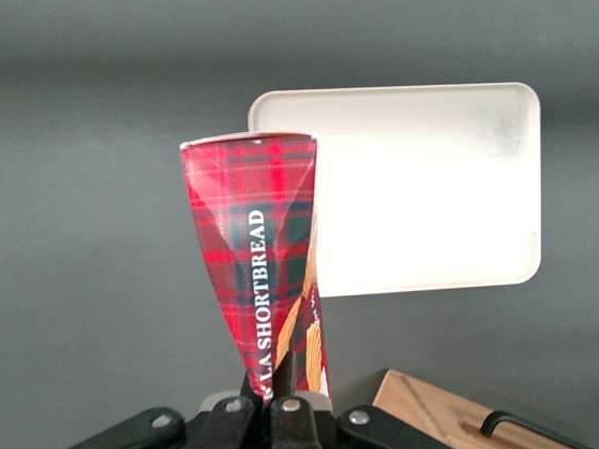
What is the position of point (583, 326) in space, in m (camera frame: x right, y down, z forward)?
(0.395, 0.141, 0.572)

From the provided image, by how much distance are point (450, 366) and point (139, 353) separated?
16.54 inches

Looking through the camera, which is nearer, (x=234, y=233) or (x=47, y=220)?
(x=234, y=233)

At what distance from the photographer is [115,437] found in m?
0.100

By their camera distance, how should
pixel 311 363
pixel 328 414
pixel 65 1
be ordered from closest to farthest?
pixel 328 414 → pixel 311 363 → pixel 65 1

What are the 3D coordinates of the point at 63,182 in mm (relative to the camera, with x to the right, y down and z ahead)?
(-299, -54, 528)

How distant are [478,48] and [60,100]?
1.753ft

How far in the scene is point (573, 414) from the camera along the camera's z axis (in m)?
0.578

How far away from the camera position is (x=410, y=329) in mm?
560

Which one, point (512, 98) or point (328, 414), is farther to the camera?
point (512, 98)

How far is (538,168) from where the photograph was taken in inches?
21.84

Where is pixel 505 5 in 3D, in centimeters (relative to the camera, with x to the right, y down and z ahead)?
(26.6, -28.1, 54.1)

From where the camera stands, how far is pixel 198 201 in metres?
0.122

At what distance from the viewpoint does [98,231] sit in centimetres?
53.4

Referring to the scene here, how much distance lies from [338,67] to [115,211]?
0.339 metres

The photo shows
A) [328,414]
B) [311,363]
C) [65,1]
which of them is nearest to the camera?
[328,414]

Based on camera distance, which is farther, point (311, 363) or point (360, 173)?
point (360, 173)

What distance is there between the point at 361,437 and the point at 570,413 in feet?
2.105

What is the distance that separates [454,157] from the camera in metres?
0.549

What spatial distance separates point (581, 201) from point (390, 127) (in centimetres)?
28.0

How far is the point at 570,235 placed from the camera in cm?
56.3

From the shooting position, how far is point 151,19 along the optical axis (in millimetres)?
522

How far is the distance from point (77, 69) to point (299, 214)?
1.707 feet
